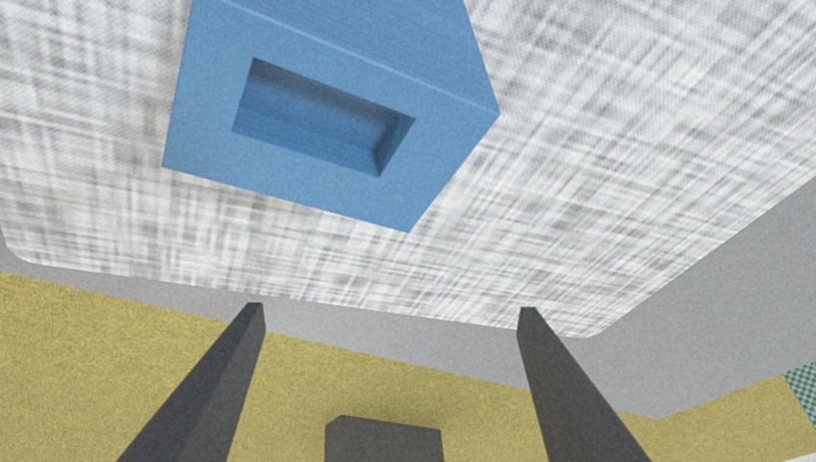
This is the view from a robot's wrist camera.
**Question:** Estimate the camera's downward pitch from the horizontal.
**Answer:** 40°

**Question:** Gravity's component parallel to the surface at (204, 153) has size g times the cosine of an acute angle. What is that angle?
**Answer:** 90°

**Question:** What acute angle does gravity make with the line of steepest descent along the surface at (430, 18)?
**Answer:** 0°

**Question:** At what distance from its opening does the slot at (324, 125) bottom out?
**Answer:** 11 millimeters

